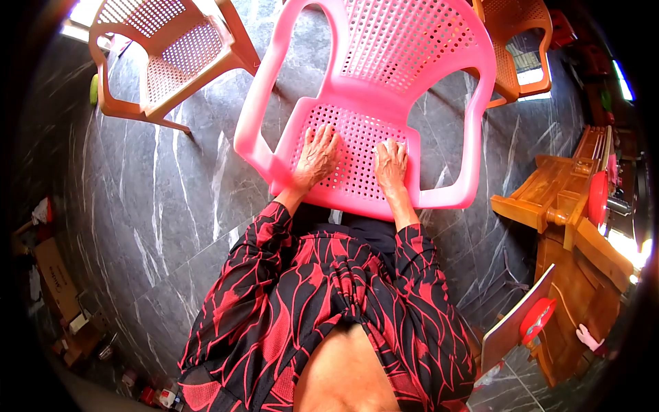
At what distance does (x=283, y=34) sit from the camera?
10.83 inches

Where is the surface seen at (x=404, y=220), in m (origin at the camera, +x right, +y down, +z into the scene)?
(0.162, 0.029, 0.437)

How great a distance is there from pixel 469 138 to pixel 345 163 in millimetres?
306

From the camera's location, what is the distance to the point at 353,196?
1.684 ft

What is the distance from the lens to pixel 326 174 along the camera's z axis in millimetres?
480

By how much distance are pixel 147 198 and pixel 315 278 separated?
3.684 feet

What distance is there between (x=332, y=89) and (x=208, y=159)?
0.647m

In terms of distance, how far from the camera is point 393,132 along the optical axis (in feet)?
1.762

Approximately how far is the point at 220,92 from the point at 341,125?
2.118 feet

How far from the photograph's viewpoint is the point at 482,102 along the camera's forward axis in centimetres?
32.1

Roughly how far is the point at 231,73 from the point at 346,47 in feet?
2.208

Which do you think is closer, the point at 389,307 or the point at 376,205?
the point at 389,307

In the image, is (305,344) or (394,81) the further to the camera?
(394,81)

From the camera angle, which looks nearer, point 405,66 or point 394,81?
point 405,66

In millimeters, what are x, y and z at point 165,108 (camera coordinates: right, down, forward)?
(-543, -325, 484)

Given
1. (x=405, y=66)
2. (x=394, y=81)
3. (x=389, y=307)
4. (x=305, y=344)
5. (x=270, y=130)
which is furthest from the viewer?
(x=270, y=130)

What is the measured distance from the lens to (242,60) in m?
0.481

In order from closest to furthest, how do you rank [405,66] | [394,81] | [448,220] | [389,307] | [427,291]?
1. [389,307]
2. [427,291]
3. [405,66]
4. [394,81]
5. [448,220]

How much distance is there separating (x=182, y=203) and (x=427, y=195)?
1024mm

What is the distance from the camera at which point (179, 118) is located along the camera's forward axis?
2.483ft

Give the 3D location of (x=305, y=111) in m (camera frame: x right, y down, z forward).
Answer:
(-0.060, -0.239, 0.490)

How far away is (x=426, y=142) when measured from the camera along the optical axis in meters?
0.877

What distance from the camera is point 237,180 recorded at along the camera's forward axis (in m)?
0.842
